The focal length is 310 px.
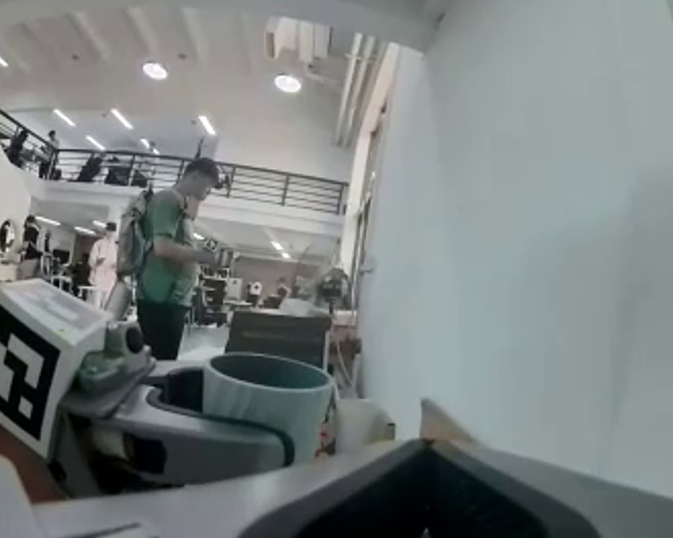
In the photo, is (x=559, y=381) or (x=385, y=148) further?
(x=385, y=148)

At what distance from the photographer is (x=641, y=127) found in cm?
24.0

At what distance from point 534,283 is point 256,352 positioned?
132.0 cm

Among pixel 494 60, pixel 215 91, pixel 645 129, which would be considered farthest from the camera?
pixel 215 91

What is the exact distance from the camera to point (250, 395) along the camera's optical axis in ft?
0.528

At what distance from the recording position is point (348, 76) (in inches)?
188.09

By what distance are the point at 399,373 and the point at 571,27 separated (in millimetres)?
1167

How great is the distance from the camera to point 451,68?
102.6cm

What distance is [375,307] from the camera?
1802 mm

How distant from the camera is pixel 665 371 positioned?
0.177m

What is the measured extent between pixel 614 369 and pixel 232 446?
0.384 m

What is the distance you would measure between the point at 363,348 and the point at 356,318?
45.9cm

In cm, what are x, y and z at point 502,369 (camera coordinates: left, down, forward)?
(-29.7, 18.6, 49.0)

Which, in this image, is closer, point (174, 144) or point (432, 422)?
point (432, 422)

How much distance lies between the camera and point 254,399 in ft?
0.526

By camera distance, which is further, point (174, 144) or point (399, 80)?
point (174, 144)

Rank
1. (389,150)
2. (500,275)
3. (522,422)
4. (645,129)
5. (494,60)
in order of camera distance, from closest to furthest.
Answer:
(645,129) < (522,422) < (500,275) < (494,60) < (389,150)

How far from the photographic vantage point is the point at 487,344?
0.555 metres

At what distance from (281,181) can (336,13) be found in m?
5.198

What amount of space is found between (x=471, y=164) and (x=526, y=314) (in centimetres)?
48.0

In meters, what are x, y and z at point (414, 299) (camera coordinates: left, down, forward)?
(-0.277, 0.110, 1.088)

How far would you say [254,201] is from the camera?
652.1 centimetres

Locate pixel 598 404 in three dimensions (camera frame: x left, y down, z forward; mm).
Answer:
(-306, 164, 261)
